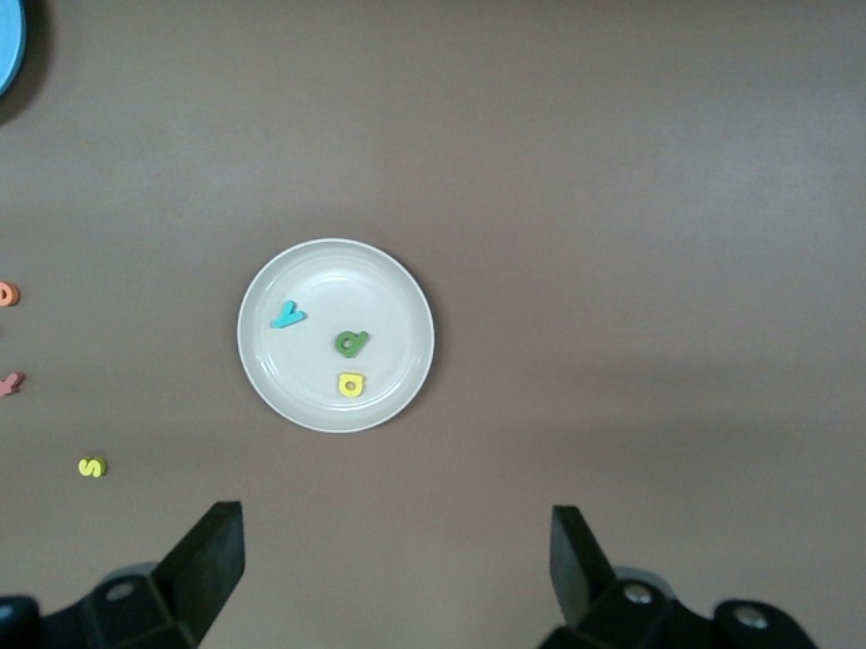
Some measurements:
Up or down, and how much, to bring the fingers in line with the plate @ x=334, y=321 in the wrist camera picture?
0.8 in up
Forward gap along the gripper's pointing direction between gripper tips and the plate @ x=334, y=321?
15.1 in
Quick one: lateral offset from the jaws to the plate @ x=334, y=321?
3.6 in left
